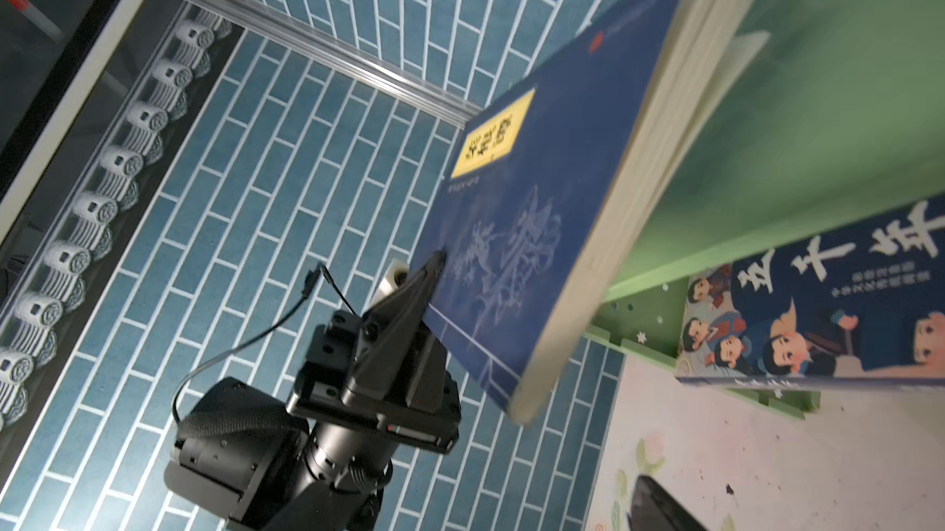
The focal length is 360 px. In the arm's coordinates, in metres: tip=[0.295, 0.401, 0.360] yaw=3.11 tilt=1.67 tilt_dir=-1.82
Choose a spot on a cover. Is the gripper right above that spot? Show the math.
Cover: at (538, 153)
Spot straight below the gripper: below the image
Gap right in the image: about 0.092 m
Gap up in the image: about 0.069 m
Image right, in the arm's axes = (cos(yaw), sin(yaw)) = (cos(3.11), sin(3.11)) = (-1.000, 0.032)
Image up, in the arm's axes = (-sin(yaw), cos(yaw)) = (-0.032, -1.000)
Move = gap right * image right + gap up * image up = 0.092 * (-1.000, 0.032) + 0.069 * (-0.032, -1.000) = (-0.094, -0.066) m
New position = tip + move = (0.295, 0.401) + (-0.094, -0.066) = (0.201, 0.335) m
Length of the move = sqrt((-0.094)^2 + (-0.066)^2) = 0.115 m
Lined up (within 0.02 m)? 0.115 >= 0.02, so no
